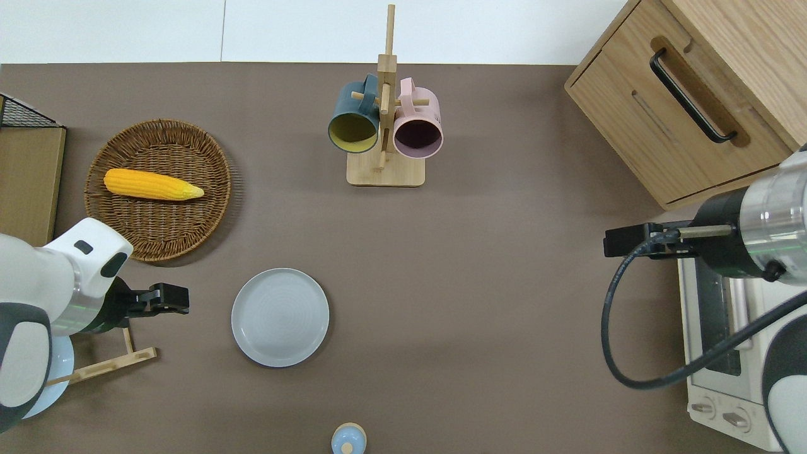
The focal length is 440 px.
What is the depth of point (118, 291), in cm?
51.8
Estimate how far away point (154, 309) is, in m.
0.586
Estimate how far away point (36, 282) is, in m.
0.398
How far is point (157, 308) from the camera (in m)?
0.586
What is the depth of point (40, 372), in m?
0.383
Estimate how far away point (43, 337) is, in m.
0.386
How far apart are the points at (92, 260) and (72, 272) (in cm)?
2.4
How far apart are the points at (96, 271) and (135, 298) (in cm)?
9.4
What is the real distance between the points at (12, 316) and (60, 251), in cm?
11.8
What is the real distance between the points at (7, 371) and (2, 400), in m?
0.022
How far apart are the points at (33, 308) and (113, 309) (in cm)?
12.4
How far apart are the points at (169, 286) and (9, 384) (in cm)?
22.4
